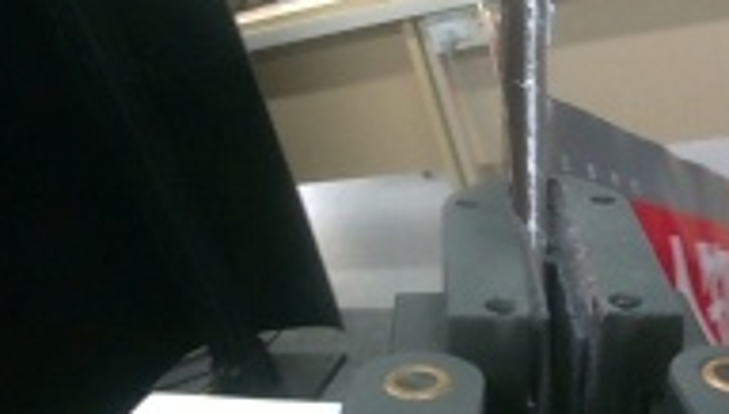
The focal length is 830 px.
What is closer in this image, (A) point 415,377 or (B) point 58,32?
(A) point 415,377

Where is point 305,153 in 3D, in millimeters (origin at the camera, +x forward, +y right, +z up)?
(1940, -130, 123)

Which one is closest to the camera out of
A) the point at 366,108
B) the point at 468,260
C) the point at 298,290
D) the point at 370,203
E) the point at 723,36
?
the point at 468,260

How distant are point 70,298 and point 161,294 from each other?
0.199m

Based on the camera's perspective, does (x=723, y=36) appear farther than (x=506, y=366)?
Yes

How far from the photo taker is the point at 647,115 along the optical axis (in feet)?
5.095

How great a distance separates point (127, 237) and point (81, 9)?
44.9 cm

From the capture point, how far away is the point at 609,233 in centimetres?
9.1

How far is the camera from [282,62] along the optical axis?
1.835m

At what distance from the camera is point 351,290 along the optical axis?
2.162m

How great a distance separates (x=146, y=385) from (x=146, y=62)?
0.668 meters

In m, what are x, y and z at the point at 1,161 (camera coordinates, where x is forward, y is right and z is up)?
(1.464, -0.607, 0.078)

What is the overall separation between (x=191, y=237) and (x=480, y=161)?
0.612 m

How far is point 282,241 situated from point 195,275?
192 mm

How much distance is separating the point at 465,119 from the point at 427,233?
632 mm

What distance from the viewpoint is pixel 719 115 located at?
4.908 feet

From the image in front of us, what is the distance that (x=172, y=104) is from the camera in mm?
1516

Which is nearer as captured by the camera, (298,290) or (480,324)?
(480,324)

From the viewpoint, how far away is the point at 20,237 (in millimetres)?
1494

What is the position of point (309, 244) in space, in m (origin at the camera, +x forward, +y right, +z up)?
(1.558, -0.097, -0.070)

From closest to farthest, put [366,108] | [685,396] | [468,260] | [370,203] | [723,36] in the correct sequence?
[685,396] → [468,260] → [723,36] → [366,108] → [370,203]

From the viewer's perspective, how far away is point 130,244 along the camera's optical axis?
5.479 feet

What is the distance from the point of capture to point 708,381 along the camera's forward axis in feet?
0.225
